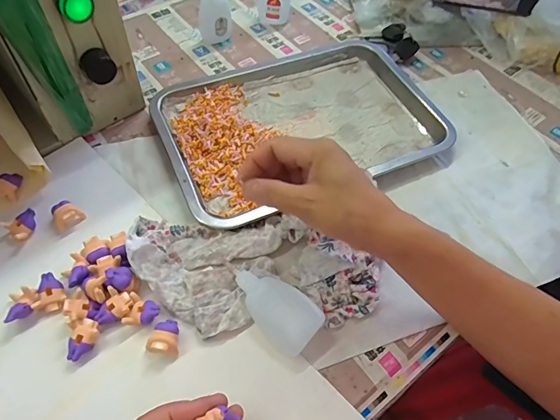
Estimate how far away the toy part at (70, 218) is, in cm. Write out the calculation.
Opposite edges: (56, 228), (83, 211)
True span ~ 3.0 cm
Apparent span = sqrt((83 - 56)**2 + (228 - 211)**2) = 32 px
Focal length ~ 420 px
Depth = focal length * true span / apparent span = 420 * 3.0 / 32 = 39.4 cm
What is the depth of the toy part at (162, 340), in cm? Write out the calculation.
Opposite edges: (167, 319), (167, 356)
True span ~ 3.0 cm
Apparent span = 356 - 319 = 37 px
Depth = focal length * true span / apparent span = 420 * 3.0 / 37 = 34.1 cm
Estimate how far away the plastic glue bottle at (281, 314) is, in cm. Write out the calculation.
Opposite edges: (226, 262), (311, 338)
True span ~ 9.7 cm
Apparent span = sqrt((311 - 226)**2 + (338 - 262)**2) = 114 px
Depth = focal length * true span / apparent span = 420 * 9.7 / 114 = 35.7 cm
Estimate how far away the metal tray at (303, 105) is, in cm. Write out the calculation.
Opposite edges: (175, 175), (417, 88)
True span ~ 30.5 cm
Apparent span = sqrt((417 - 175)**2 + (175 - 88)**2) = 257 px
Depth = focal length * true span / apparent span = 420 * 30.5 / 257 = 49.8 cm
